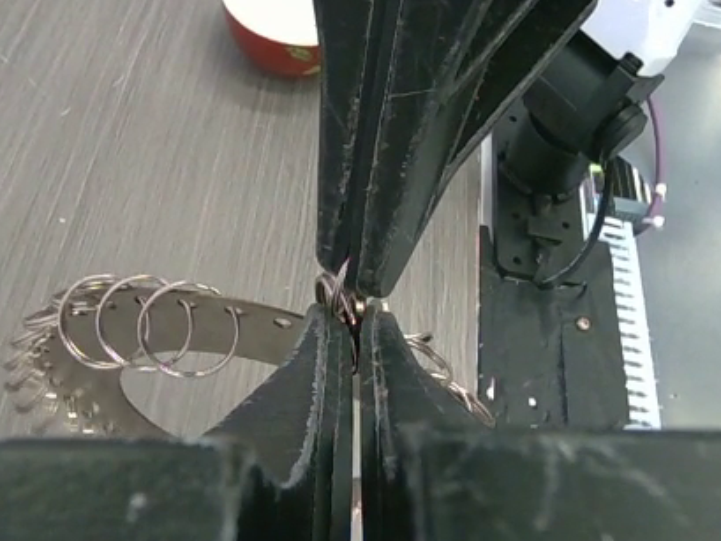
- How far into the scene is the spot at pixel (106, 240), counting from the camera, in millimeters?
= 457
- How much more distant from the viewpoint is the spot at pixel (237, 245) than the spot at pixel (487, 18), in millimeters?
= 360
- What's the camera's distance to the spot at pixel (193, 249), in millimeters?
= 466
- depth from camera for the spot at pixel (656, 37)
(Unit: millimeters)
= 397
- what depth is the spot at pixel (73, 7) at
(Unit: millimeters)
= 554
